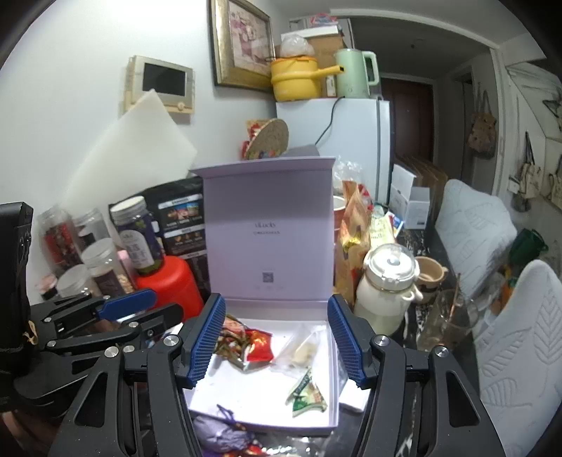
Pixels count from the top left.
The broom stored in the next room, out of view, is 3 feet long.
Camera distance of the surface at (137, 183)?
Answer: About 40.5 cm.
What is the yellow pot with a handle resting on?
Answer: The yellow pot is on top of the white fridge.
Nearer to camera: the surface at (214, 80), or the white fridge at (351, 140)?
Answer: Closer: the surface at (214, 80)
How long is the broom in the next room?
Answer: The broom is 3 feet long.
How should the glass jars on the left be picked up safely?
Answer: Grip each jar firmly around its body rather than by the lid, and keep it upright while lifting.
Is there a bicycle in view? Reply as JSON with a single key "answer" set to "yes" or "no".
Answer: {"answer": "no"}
